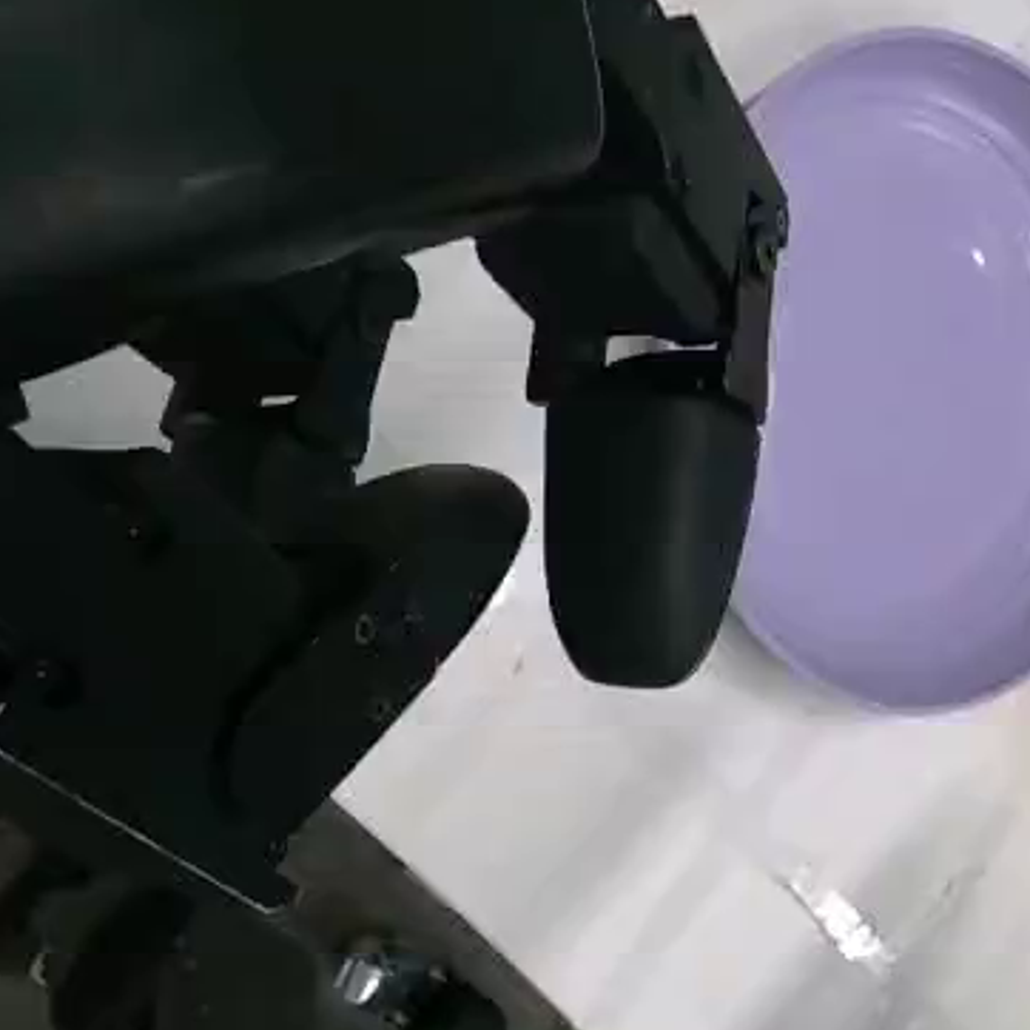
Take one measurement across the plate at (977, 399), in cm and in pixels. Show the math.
Actual size ≈ 19.7 cm
Edge pixels: (941, 705), (965, 37)
Size in the image = √((965 - 941)² + (705 - 37)²) = 668 px
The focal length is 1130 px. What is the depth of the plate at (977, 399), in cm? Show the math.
Depth = focal length · actual size / size in the image = 1130 · 19.7 / 668 = 33.3 cm
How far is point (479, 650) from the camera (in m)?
0.281
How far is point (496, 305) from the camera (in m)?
0.282
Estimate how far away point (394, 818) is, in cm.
27.2
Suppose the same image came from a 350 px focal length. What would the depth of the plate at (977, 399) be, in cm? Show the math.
Depth = focal length · actual size / size in the image = 350 · 19.7 / 668 = 10.3 cm
